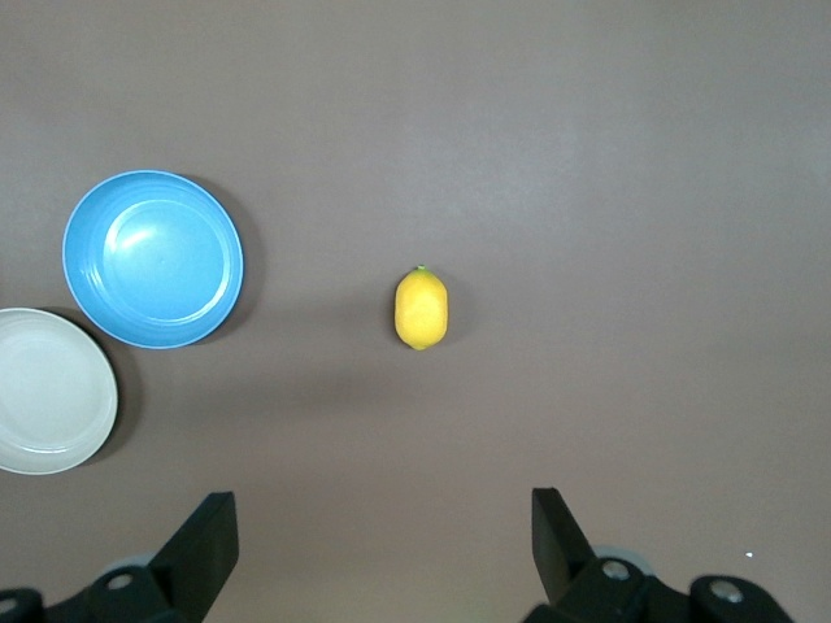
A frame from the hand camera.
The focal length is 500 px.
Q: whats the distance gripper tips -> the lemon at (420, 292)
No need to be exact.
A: 382 mm
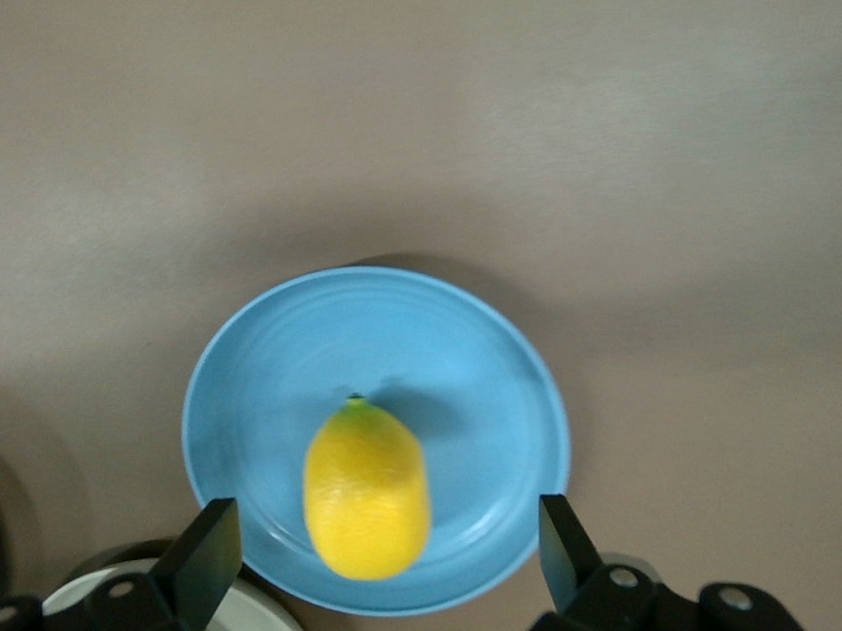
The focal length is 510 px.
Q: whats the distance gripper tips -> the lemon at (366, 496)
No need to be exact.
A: 62 mm
